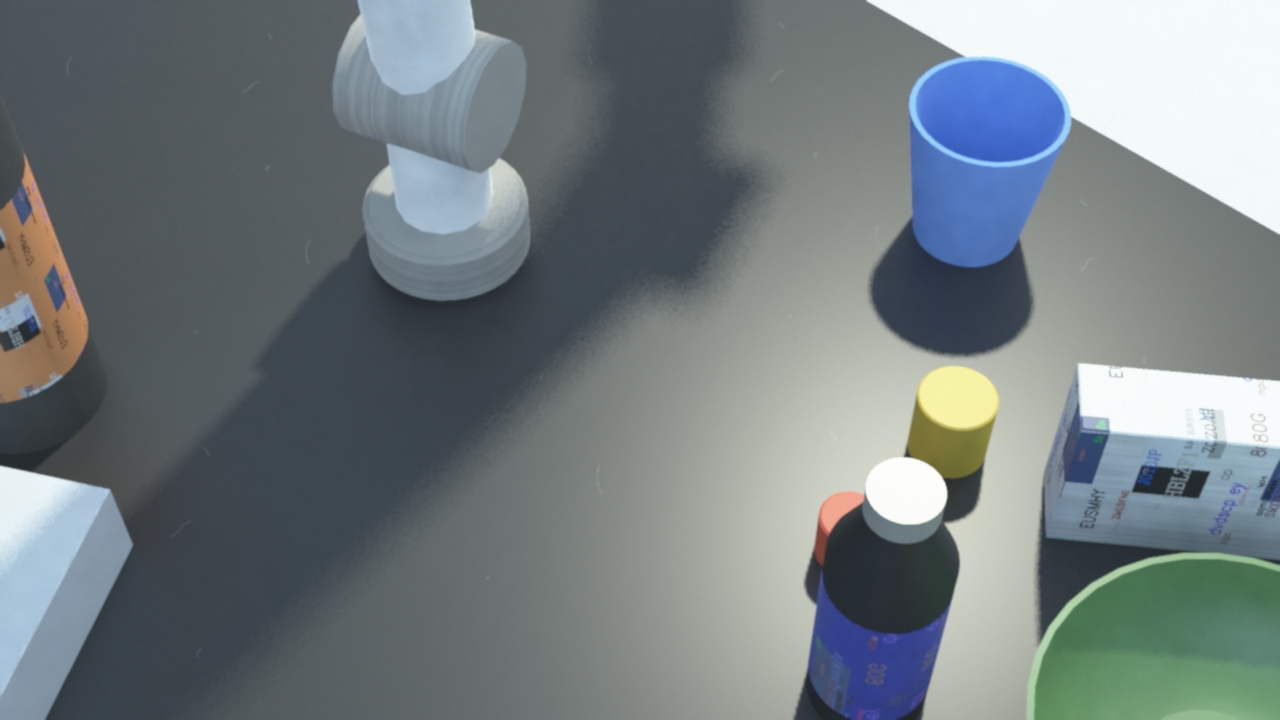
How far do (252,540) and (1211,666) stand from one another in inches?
17.14

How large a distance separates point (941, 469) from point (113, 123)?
50.5 centimetres

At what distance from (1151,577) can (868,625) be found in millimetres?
151

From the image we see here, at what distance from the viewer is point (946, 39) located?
6.457ft

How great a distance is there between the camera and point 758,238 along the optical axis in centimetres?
93.5

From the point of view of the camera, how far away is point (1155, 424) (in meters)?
0.751

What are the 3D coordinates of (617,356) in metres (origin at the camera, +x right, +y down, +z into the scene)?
(-0.011, -0.002, 0.884)

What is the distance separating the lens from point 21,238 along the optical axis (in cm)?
76.0

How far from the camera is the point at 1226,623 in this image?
30.01 inches

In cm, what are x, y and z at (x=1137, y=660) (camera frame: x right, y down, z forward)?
(21.6, 13.1, 76.1)

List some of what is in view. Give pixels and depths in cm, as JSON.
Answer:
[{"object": "bottle", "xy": [883, 598], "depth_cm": 66.8}, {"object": "cylinder", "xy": [953, 421], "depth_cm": 80.8}]

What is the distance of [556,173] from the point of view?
96.6 centimetres

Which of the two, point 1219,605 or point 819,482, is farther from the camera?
point 819,482

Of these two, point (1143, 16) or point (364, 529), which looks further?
point (1143, 16)

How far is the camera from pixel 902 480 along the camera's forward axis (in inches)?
25.78

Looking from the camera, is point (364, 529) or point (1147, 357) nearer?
point (364, 529)

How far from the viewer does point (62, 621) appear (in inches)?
29.72

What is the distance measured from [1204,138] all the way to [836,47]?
0.969 m
